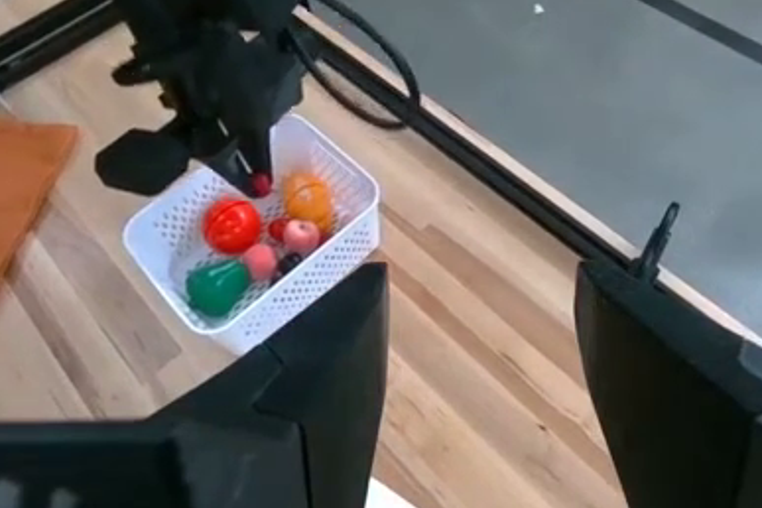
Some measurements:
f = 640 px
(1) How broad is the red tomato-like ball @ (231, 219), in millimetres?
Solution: 54 mm
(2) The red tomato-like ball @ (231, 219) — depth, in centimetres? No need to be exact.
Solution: The depth is 60 cm.
